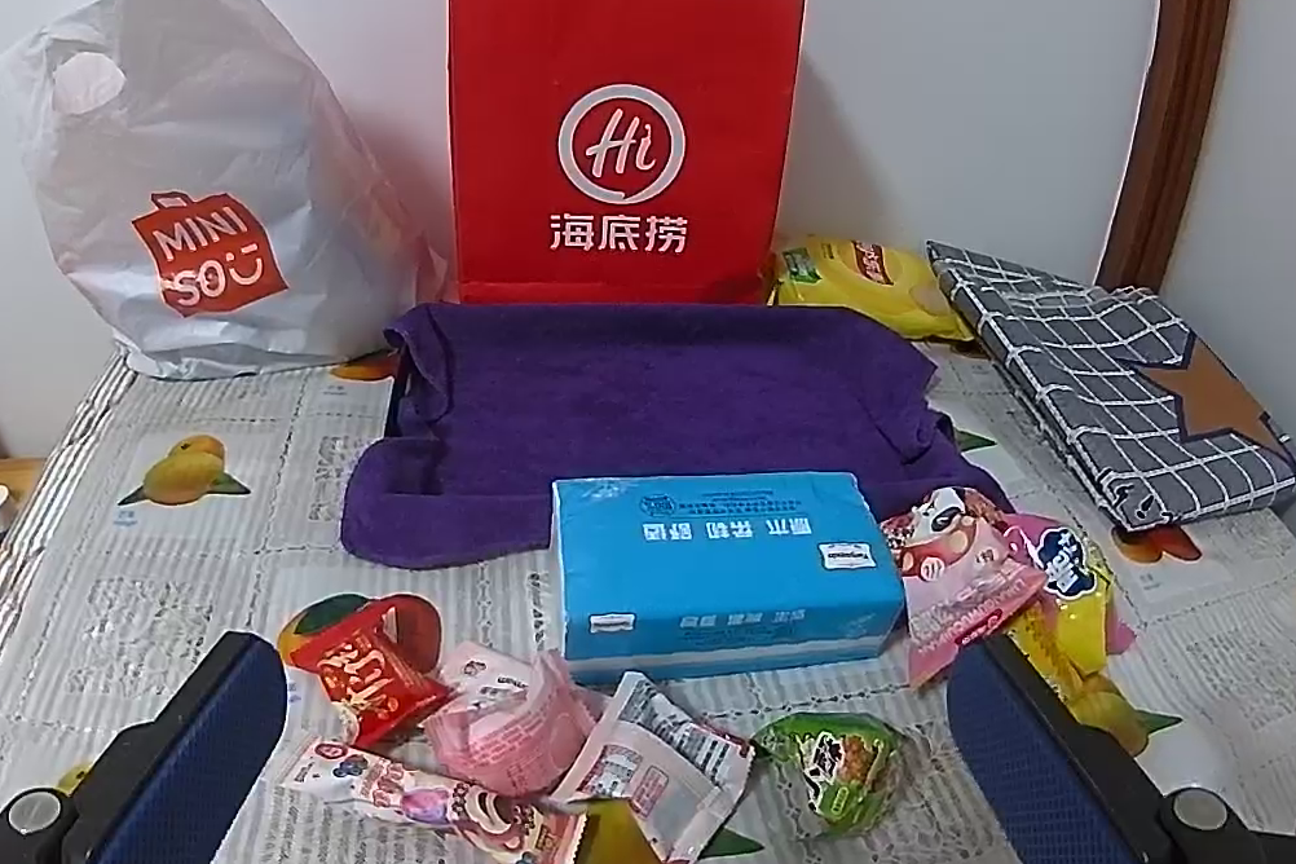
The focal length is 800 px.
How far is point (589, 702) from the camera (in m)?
0.339
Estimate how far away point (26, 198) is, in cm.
56.7
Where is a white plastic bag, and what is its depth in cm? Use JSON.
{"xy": [212, 201], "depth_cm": 44.1}
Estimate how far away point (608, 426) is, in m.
0.512
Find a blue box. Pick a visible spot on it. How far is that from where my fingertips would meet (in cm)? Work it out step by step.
Where the fingertips would meet: at (617, 621), depth: about 13.1 cm
Blue box: at (765, 568), depth: about 34.4 cm
Forward = object depth - fingertip depth = 34.4 - 13.1 = 21.3 cm
Right of the fingertips: about 6.5 cm
Down from the fingertips: about 3.4 cm
Total distance = sqrt(forward^2 + right^2 + down^2) = sqrt(21.3^2 + 6.5^2 + 3.4^2) = 22.5 cm
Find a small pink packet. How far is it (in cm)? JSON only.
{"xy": [514, 726], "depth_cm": 28.9}
